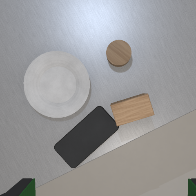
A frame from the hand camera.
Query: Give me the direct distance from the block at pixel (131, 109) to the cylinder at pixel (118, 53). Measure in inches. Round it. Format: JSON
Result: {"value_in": 5}
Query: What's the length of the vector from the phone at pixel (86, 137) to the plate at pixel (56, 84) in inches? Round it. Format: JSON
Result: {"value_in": 6}
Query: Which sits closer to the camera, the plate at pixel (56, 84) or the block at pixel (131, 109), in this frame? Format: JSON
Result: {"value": "block"}
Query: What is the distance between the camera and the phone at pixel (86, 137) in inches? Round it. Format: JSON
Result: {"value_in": 17}
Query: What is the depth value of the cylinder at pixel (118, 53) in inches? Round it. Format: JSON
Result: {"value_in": 15}
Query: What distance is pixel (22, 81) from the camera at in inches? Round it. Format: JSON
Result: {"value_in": 17}
